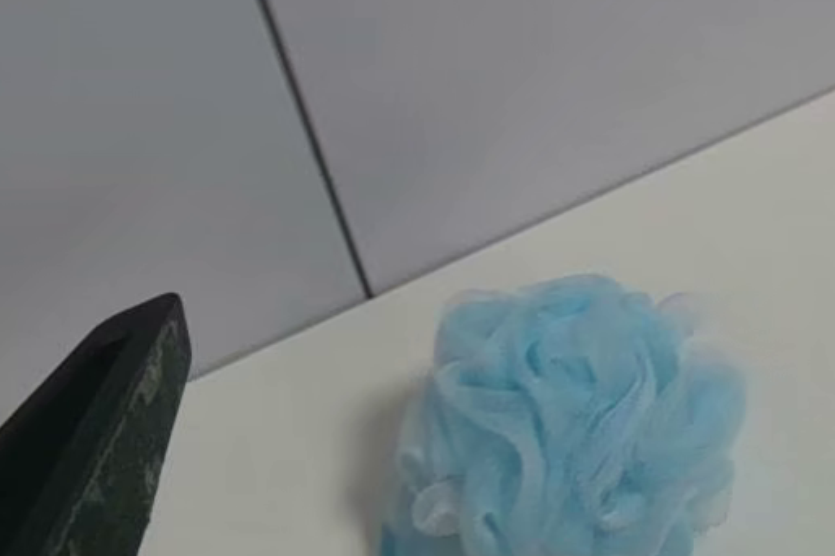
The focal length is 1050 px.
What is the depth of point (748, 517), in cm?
46.4
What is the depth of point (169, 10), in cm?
42.0
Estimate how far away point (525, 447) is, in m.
0.382
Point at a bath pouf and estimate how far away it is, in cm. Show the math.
Location: (567, 441)
Edges: (404, 418), (735, 473)
Size in the image = sqrt((735 - 404)**2 + (473 - 418)**2) = 336 px
True size ~ 13.3 cm
Distance = focal length * true size / size in the image = 1050 * 13.3 / 336 = 41.6 cm
